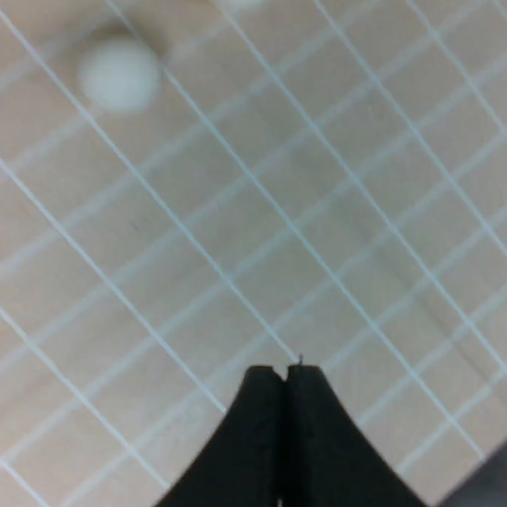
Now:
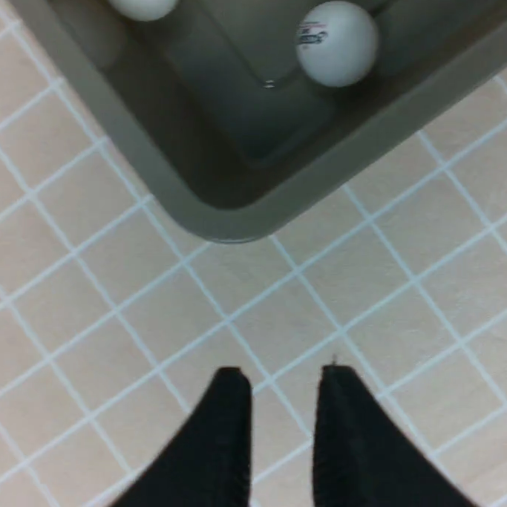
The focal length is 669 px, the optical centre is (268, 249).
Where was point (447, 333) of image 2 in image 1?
[57, 244]
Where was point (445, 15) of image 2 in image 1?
out of view
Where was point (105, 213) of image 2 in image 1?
out of view
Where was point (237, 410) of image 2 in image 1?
on the gripper
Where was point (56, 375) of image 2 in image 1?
out of view
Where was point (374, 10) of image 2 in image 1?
out of view
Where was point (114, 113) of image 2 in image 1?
out of view
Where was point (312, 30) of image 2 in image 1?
out of view
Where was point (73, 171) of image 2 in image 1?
out of view
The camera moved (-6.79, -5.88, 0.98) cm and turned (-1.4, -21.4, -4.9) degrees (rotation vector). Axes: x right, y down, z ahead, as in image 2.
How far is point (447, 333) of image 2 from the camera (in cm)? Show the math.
Match in image 1: (57, 244)
Lens distortion: small
Without the rotation = (57, 244) rotated by (1.4, 21.4, 4.9) degrees = (315, 221)
Parallax in x = 315 − 447 = -132 px
Pixels from centre = 315 − 268 = 47 px
Depth = (focal length × move right − pixels from centre × move ahead) / parallax = (669 × (-6.79) − 47 × 0.98) / (-132) = (-4542.51 − 46.06) / (-132) = -4588.57 / (-132) = 34.8 cm
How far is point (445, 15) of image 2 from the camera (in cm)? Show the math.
Match in image 1: out of view, so can't triangulate
Depth ≈ 34.2 cm
